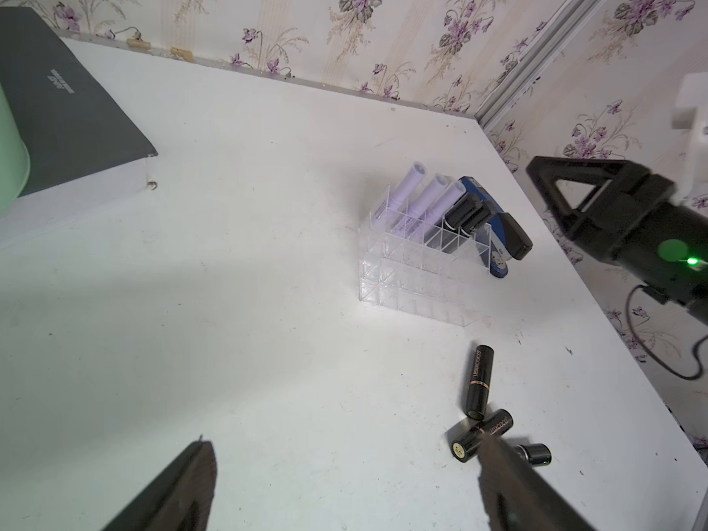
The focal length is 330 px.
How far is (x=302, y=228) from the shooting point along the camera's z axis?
359 mm

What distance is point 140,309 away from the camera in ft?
0.809

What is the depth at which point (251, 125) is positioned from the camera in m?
0.399

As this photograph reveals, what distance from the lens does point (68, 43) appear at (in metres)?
0.329

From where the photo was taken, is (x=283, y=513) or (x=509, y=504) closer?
(x=509, y=504)

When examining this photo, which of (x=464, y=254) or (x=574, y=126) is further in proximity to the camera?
(x=574, y=126)

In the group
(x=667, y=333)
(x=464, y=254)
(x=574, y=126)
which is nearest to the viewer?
(x=464, y=254)

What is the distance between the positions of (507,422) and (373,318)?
6.58 inches

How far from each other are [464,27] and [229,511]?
73.1 cm

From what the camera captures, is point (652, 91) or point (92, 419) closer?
point (92, 419)

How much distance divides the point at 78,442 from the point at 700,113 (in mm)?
461

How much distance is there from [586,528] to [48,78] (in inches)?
15.34

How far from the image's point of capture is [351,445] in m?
0.272

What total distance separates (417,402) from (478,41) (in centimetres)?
64.2

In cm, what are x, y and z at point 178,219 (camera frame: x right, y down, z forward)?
(-15.9, -3.9, 29.6)

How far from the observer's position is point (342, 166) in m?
0.443

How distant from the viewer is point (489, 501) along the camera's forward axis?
90 mm

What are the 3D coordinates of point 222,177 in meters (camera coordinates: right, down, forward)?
(-0.137, -0.086, 0.341)

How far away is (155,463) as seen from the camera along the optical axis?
20.9 cm

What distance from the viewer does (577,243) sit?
273mm

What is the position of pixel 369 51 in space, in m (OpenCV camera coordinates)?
(0.025, -0.334, 0.552)

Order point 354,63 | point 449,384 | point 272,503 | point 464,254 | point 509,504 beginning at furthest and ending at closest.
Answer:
point 354,63 → point 464,254 → point 449,384 → point 272,503 → point 509,504

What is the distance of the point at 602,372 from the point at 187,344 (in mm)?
570
